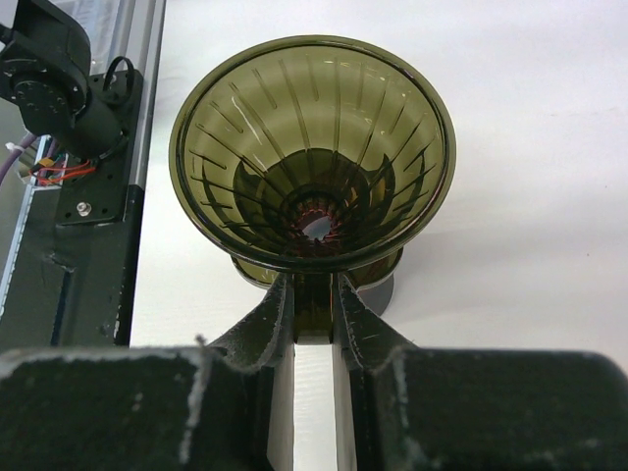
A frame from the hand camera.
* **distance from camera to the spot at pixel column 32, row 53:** 11.5in.
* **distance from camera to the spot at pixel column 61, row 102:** 12.8in.
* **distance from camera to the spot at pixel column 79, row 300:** 14.2in.
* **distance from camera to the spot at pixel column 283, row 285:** 5.0in.
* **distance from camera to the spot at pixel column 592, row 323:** 12.1in.
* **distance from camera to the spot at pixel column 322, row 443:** 11.6in.
